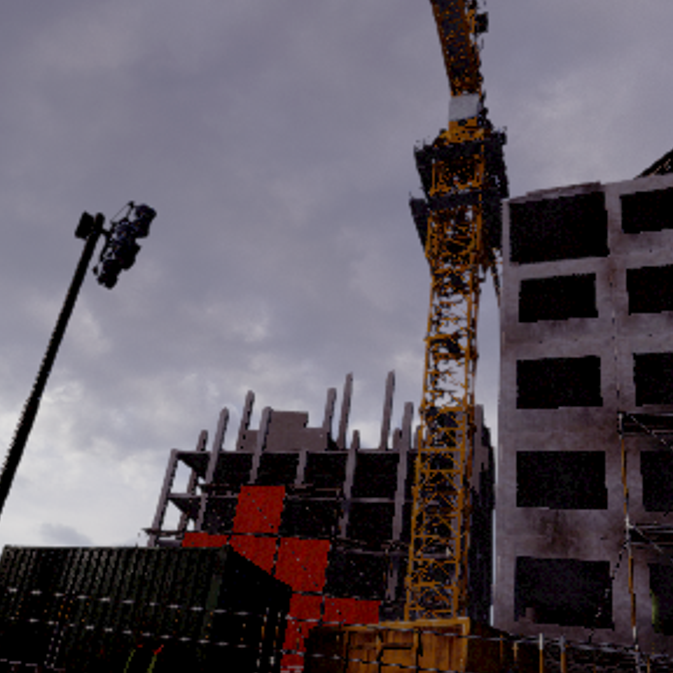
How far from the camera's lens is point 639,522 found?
1029 inches

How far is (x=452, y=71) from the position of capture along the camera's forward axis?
2277 inches

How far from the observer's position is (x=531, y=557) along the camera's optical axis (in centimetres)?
2636

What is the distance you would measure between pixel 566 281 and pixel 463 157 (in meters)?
23.2

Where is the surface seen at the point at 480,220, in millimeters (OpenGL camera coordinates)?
(8753, 7182, -49895)

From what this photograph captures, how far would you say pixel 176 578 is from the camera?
13.3 metres

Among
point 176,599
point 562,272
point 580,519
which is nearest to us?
point 176,599

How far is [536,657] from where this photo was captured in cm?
1196

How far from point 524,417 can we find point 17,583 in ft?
65.9

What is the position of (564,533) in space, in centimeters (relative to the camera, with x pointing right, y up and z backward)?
(758, -682, -2654)

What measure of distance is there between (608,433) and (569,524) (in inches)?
147

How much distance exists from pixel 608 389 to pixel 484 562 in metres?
37.6

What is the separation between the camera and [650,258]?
1256 inches

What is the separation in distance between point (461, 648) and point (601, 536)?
656 inches

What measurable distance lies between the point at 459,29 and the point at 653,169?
21201 millimetres

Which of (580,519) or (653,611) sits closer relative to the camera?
(653,611)

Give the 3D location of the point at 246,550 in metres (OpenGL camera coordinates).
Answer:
(-6.77, -15.81, -53.76)

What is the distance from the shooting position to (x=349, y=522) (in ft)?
182

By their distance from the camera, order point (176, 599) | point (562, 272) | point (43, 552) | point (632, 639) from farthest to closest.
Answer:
point (562, 272) → point (632, 639) → point (43, 552) → point (176, 599)

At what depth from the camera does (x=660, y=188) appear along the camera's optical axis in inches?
1328

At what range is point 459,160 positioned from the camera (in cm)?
5479

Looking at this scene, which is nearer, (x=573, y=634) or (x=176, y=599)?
(x=176, y=599)
